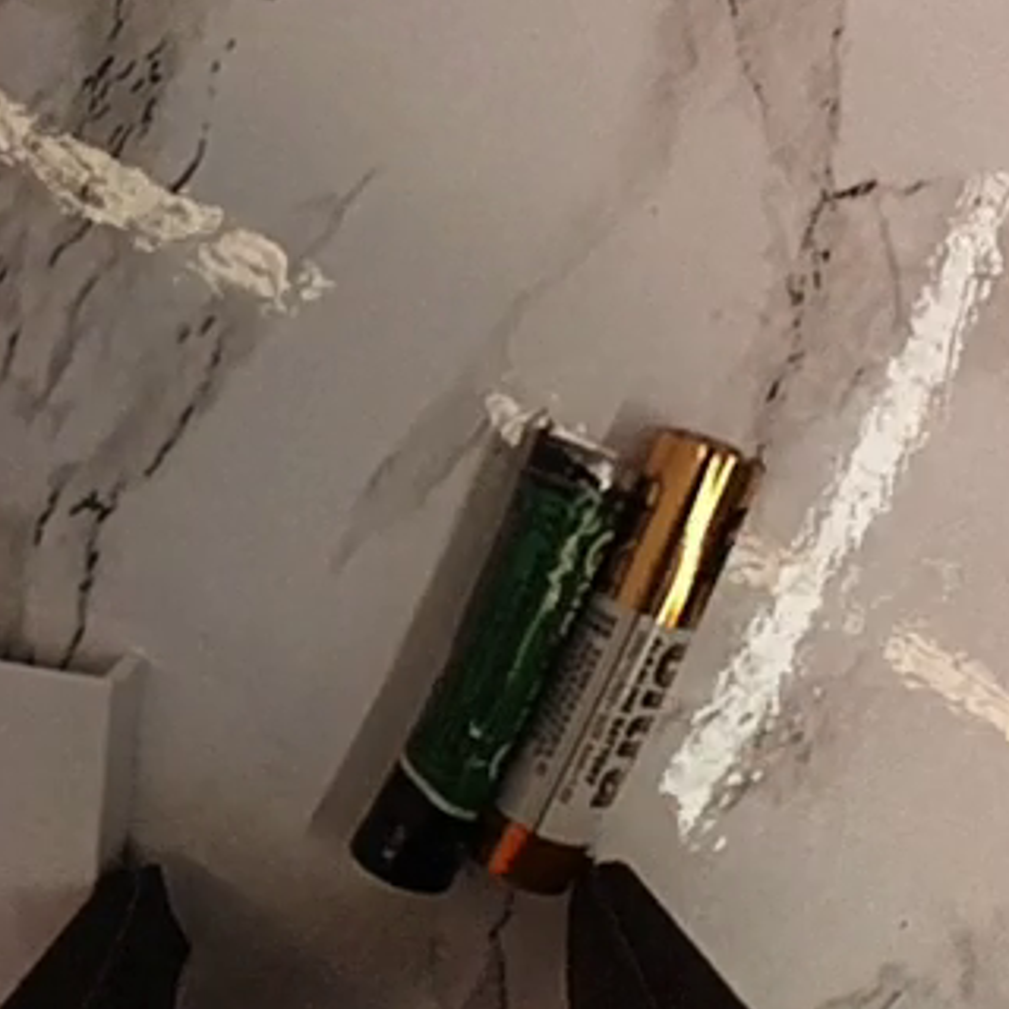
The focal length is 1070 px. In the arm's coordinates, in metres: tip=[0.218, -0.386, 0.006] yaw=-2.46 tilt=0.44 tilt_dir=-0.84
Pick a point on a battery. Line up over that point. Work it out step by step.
Battery: pixel (629, 644)
Going straight down, the gripper lands at: (368, 907)
Error right in the image ≈ 0.023 m
Error up in the image ≈ 0.029 m
Image right, in the arm's axes = (cos(yaw), sin(yaw)) = (cos(-2.46), sin(-2.46)) = (-0.777, -0.630)
Image up, in the arm's axes = (-sin(yaw), cos(yaw)) = (0.630, -0.777)
Move = error right * image right + error up * image up = 0.023 * (-0.777, -0.630) + 0.029 * (0.630, -0.777) = (0.000, -0.037) m
Goal = tip + move = (0.218, -0.386) + (0.000, -0.037) = (0.218, -0.423) m
Length of the move = sqrt(0.000^2 + (-0.037)^2) = 0.037 m
Already lined up (within 0.02 m)? 0.037 >= 0.02, so no
